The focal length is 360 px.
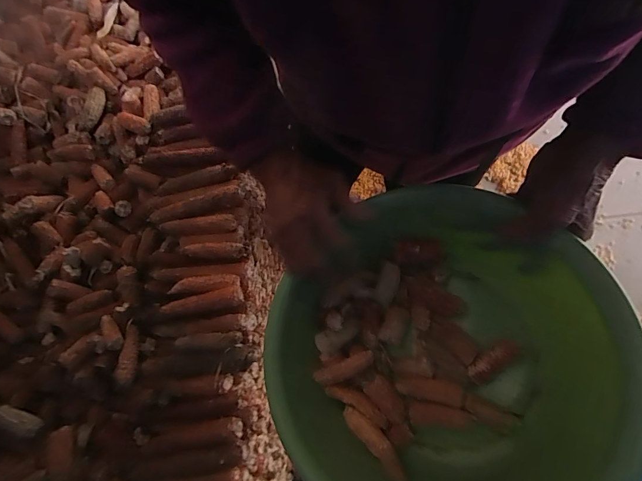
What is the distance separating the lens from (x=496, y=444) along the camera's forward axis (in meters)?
0.42

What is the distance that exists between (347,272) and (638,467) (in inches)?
12.03

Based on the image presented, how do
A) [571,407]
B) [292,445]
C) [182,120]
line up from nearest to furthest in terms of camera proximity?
1. [571,407]
2. [292,445]
3. [182,120]

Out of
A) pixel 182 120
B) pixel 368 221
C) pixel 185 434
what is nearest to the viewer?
pixel 368 221

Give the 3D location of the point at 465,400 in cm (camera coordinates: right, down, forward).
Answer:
(16.4, 18.3, 42.1)

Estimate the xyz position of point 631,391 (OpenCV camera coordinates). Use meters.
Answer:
(0.244, 0.119, 0.297)

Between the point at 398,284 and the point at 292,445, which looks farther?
the point at 398,284

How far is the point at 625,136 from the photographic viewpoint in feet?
0.94

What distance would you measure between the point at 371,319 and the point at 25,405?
0.52 m

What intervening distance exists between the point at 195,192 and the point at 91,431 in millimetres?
398

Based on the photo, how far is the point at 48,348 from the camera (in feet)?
1.83

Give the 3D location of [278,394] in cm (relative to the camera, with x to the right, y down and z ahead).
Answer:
(-5.0, 17.7, 41.5)

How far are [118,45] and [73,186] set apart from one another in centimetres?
33.2

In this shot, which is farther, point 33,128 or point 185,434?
point 33,128

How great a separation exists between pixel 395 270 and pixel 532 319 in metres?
0.16

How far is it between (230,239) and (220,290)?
3.55 inches

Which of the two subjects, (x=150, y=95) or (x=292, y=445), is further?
(x=150, y=95)

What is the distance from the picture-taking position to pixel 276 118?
351 millimetres

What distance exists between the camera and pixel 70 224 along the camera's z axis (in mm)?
622

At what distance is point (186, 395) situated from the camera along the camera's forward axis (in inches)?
20.55

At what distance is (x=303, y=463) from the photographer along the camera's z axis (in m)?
0.39

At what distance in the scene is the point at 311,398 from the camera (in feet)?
1.45

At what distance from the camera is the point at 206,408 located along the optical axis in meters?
0.52
